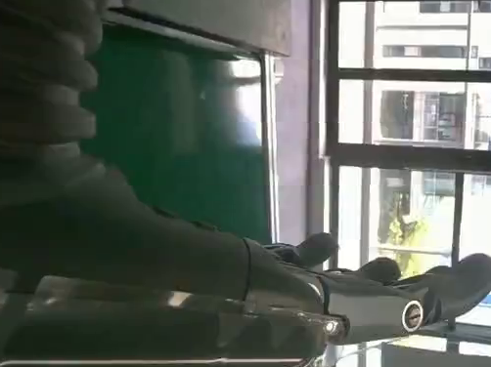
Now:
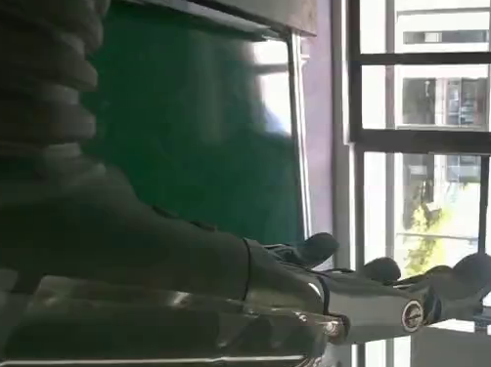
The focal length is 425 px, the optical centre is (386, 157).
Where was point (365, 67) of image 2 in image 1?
[342, 81]
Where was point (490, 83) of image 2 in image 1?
[467, 98]
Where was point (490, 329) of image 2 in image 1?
[462, 346]
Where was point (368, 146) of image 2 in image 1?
[343, 161]
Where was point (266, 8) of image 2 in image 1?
[239, 31]
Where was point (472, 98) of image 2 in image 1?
[450, 112]
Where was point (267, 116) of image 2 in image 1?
[240, 130]
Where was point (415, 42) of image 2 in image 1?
[394, 55]
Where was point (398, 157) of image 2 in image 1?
[374, 171]
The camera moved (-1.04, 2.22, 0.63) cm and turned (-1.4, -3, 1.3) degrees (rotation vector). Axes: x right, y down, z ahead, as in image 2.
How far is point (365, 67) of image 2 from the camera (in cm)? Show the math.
In image 1: (342, 81)
Lens distortion: small
Corrected for the turn = (342, 81) rotated by (1.4, 3, -1.3) degrees = (362, 71)
Shift in y = 71 - 67 = 4 px, too small to triangulate
Depth ≈ 299.8 cm
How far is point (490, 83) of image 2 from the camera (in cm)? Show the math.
In image 1: (467, 98)
Lens distortion: small
Corrected for the turn = (467, 98) rotated by (1.4, 3, -1.3) degrees = (489, 85)
Shift in y = 85 - 83 = 2 px, too small to triangulate
Depth ≈ 281.0 cm
